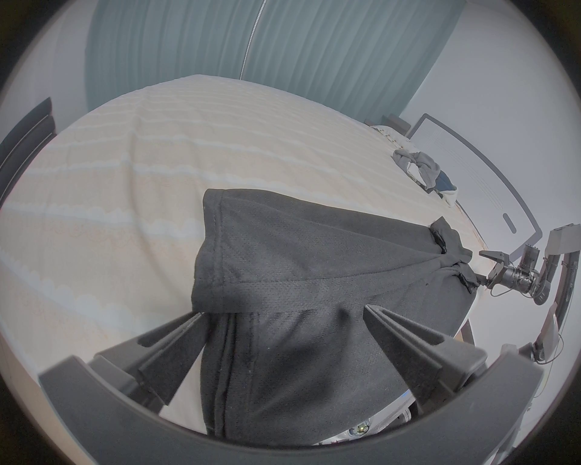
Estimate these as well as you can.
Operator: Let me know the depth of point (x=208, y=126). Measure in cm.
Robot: approx. 22.2 cm
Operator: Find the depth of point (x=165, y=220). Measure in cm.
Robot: approx. 11.1 cm
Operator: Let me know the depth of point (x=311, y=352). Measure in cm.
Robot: approx. 9.1 cm
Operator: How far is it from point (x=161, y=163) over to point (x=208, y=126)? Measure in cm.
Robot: approx. 13.2 cm
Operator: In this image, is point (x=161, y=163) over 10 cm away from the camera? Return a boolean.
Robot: true
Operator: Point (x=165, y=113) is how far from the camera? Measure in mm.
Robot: approx. 218 mm
